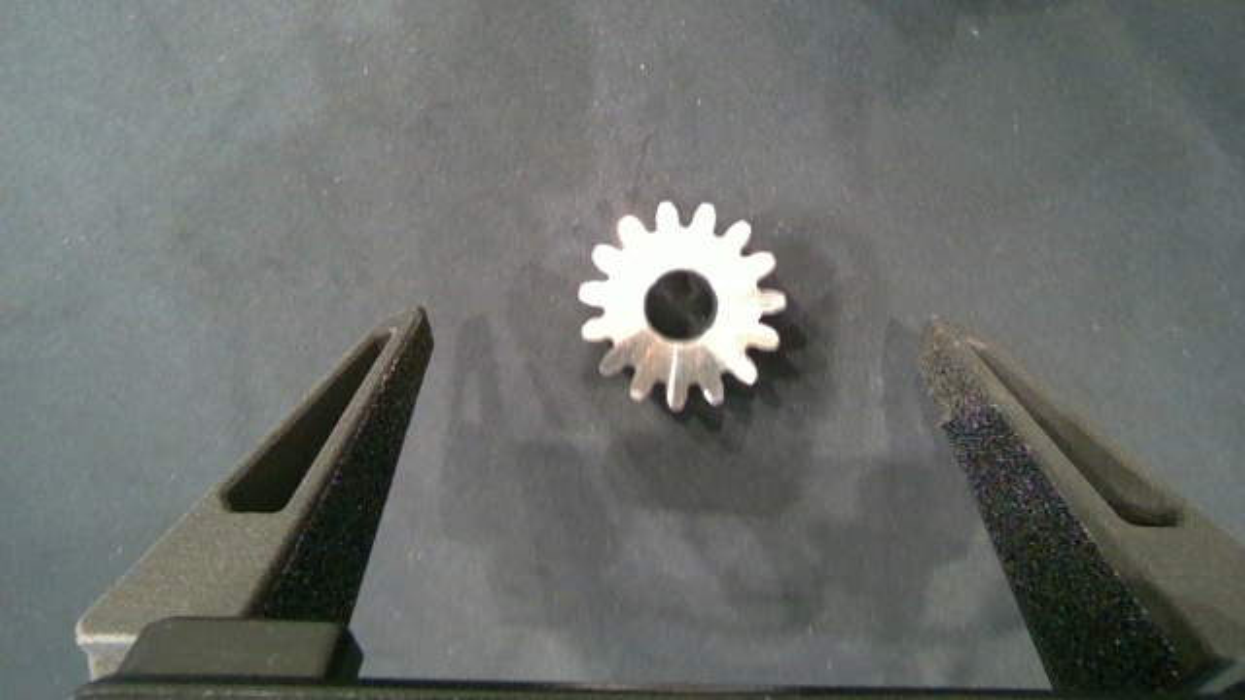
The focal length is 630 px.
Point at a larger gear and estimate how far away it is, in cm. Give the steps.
Location: (675, 261)
Endpoints: (592, 306), (784, 306)
Size in the image = 784 − 592 = 192 px
Real size ≈ 4.0 cm
Distance from the camera = focal length × real size ÷ size in the image = 630 × 4.0 ÷ 192 = 13.1 cm
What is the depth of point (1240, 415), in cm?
14.9
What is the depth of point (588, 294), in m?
0.132
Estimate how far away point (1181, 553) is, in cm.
7.3
